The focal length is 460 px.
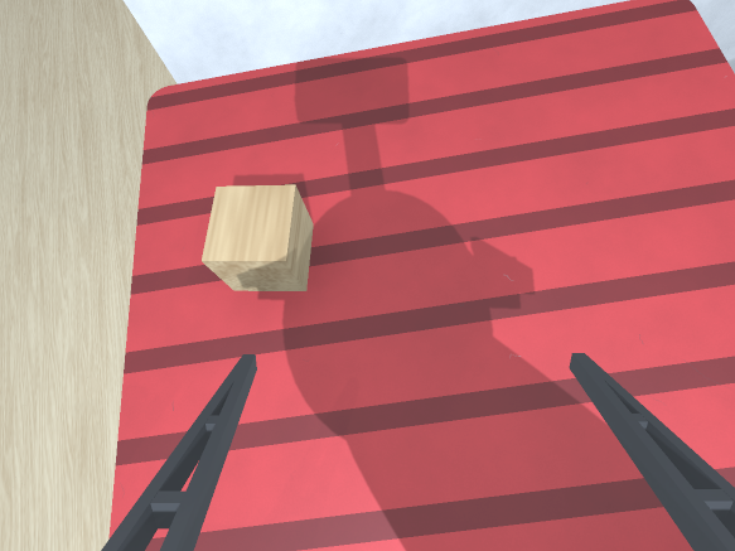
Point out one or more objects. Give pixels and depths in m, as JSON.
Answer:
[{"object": "block", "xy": [259, 238], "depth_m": 0.231}]

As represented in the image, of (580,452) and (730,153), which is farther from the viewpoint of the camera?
(730,153)

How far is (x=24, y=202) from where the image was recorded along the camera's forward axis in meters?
1.510

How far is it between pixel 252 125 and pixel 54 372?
130.0cm

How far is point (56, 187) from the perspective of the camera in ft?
4.987

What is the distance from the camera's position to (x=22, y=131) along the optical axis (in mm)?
1633

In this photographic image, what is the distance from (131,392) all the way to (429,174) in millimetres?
216

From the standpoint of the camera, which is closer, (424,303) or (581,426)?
(581,426)

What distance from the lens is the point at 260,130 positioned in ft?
1.030

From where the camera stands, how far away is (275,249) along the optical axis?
0.747 feet

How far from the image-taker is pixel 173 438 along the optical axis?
242 millimetres

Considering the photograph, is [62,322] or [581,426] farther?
[62,322]

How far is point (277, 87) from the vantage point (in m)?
0.327

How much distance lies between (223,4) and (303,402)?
0.368 metres

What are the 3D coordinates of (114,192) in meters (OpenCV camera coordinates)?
(-0.833, -0.274, 1.486)

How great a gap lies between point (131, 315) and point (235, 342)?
0.225 ft

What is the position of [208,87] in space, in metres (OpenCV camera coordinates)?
(-0.118, -0.139, 0.334)

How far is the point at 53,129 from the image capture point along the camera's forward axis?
1.621m
